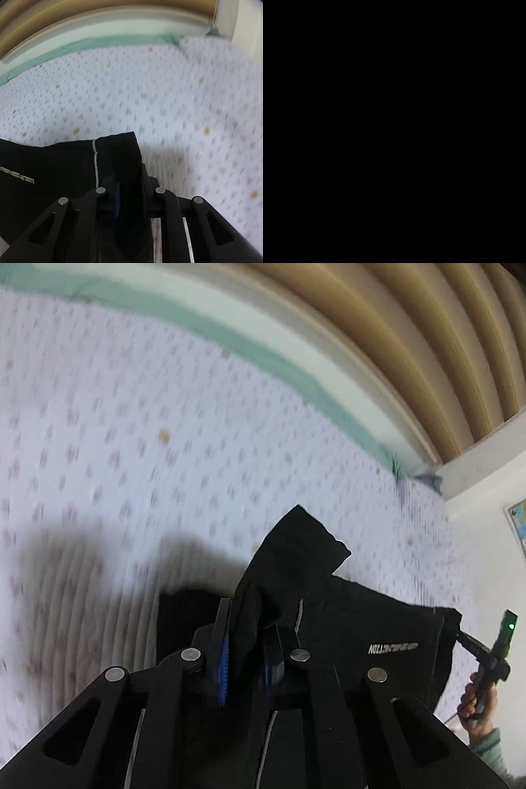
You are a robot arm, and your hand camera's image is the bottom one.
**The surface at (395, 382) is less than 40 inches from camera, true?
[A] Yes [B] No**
A

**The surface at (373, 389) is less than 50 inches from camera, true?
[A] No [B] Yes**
B

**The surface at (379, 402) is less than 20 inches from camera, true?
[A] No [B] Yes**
A

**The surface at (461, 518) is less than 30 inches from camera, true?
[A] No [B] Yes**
A

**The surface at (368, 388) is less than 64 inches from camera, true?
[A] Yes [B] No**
A

